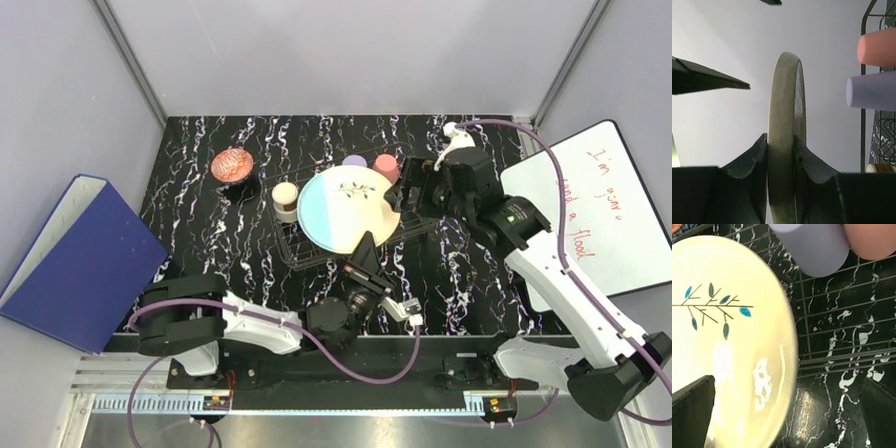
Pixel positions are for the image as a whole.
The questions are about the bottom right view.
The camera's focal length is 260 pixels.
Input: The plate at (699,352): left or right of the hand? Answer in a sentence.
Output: Aligning the TCP with the plate at (699,352) requires a shift to the left.
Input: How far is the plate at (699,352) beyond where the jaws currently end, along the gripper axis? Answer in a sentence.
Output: The along-axis distance from the fingertips to the plate at (699,352) works out to 6.0 cm.
